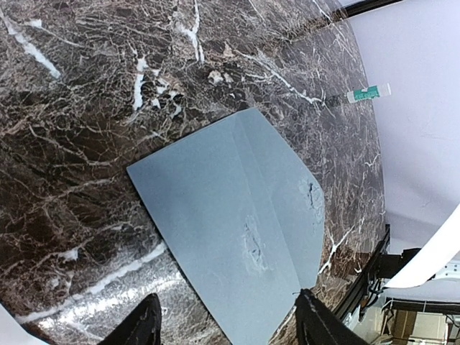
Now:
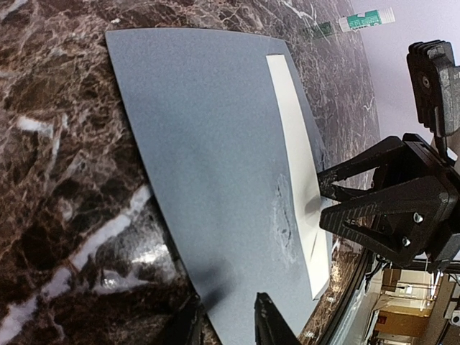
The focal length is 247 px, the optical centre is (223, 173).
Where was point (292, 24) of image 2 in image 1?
[304, 110]
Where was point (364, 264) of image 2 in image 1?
[357, 293]
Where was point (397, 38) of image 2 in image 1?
[403, 101]
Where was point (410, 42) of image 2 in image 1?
[415, 104]
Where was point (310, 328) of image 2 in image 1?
hidden
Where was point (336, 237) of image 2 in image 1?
[328, 258]
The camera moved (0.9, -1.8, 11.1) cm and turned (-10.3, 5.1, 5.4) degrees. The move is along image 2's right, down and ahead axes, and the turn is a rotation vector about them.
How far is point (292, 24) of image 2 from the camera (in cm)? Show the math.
Match in image 1: (304, 110)
Lens distortion: too large to triangulate
Estimated depth ≈ 17.2 cm
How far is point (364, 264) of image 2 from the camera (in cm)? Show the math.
Match in image 1: (357, 293)
Lens distortion: too large to triangulate
Estimated depth ≈ 36.9 cm
